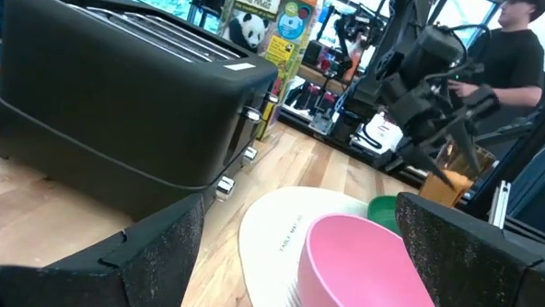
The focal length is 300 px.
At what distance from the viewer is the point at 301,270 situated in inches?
9.84

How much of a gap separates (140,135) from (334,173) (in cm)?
43.1

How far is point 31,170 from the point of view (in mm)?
304

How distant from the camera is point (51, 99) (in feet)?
0.84

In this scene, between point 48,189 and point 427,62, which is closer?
point 48,189

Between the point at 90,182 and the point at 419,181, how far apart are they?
26.89 inches

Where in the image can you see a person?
[519, 41]

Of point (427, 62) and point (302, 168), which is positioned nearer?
point (427, 62)

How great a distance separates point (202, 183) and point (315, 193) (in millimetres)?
266

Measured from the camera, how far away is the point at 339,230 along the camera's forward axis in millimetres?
320

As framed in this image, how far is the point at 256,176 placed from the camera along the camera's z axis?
475 millimetres

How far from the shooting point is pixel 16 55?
0.25 metres

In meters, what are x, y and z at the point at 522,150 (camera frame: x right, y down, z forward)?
(0.538, -0.006, 0.633)

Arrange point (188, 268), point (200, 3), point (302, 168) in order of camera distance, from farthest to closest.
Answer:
point (200, 3)
point (302, 168)
point (188, 268)

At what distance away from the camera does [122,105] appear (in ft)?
0.80

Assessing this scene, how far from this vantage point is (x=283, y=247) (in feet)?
1.15

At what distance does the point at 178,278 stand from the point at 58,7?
25.3 cm

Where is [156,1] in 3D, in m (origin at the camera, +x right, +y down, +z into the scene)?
(-1.340, -1.761, 3.441)
